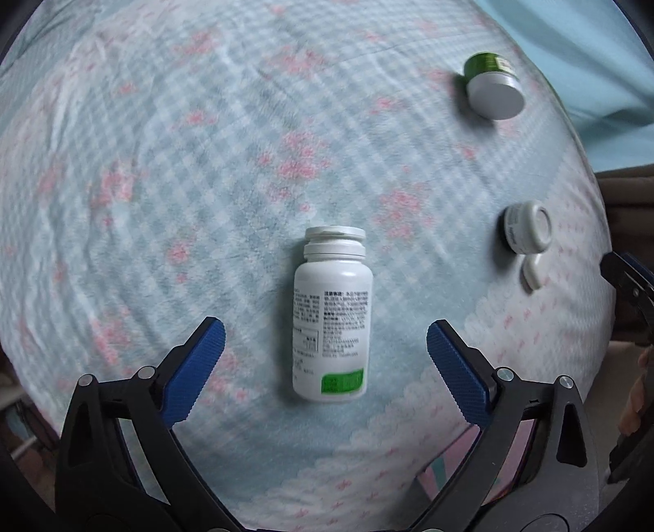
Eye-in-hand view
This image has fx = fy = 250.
Q: What's the depth to the case at x=532, y=272?
(A) 43 centimetres
(B) 5 centimetres
(C) 11 centimetres
(D) 21 centimetres
A: D
Q: What is the true 3D distance from the case at x=532, y=272 to the spot at pixel x=280, y=165?
(A) 28 centimetres
(B) 14 centimetres
A: A
Q: If you measured from the camera, would the round jar at x=527, y=227 or the white pill bottle at x=332, y=315 be closer?
(A) the white pill bottle
(B) the round jar
A: A
Q: nearer the camera? the spot at pixel x=131, y=154 or the green jar at x=493, y=86
(A) the green jar at x=493, y=86
(B) the spot at pixel x=131, y=154
A: B
